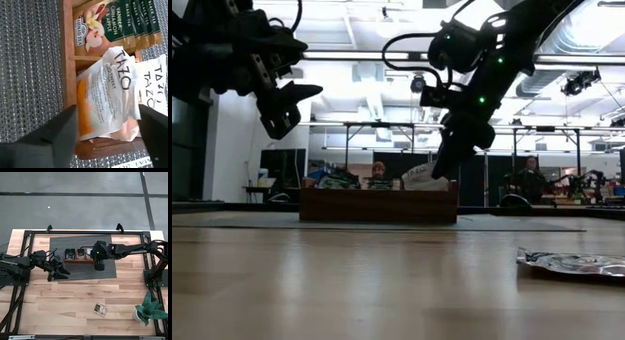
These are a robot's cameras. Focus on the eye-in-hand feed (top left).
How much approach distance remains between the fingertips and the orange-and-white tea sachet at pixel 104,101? about 0.01 meters
